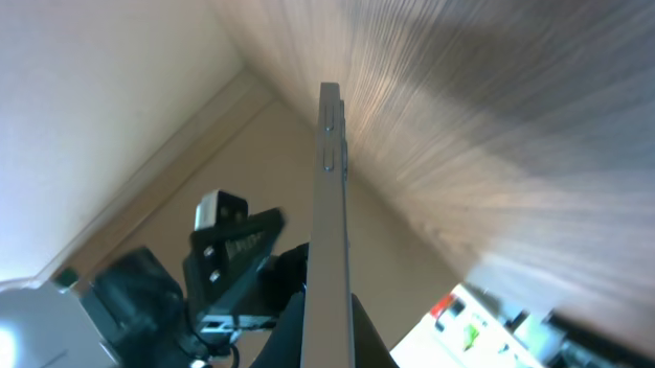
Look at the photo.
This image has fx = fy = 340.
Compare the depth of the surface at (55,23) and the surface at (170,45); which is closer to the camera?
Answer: The surface at (55,23) sits closer.
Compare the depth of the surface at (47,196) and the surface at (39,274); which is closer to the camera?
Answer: The surface at (47,196) sits closer.
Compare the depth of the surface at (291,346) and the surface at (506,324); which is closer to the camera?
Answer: The surface at (291,346) sits closer.
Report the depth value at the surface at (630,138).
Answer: Its depth is about 146 millimeters.
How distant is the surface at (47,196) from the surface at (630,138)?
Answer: Straight line: 884 millimeters.
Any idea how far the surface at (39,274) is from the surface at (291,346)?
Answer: Looks like 1156 millimeters.
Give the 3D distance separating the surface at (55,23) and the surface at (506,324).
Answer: Straight line: 2176 millimeters.
